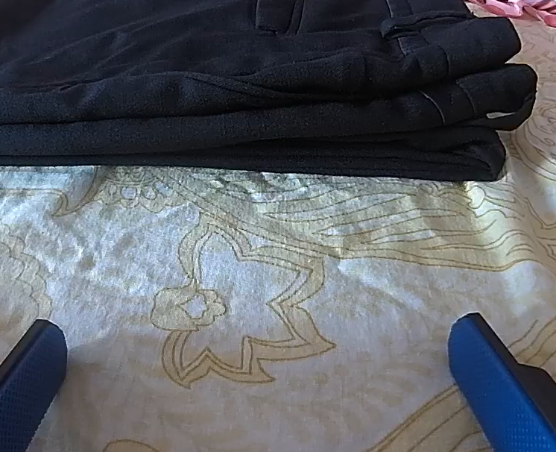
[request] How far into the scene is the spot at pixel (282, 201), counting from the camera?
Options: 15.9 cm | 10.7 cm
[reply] 15.9 cm
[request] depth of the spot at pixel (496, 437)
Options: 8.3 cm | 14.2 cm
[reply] 8.3 cm
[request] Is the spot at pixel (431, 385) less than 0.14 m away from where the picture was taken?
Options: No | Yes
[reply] Yes
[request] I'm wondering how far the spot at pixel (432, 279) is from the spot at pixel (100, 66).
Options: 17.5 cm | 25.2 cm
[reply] 17.5 cm
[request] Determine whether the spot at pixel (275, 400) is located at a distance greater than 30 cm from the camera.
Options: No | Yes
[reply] No
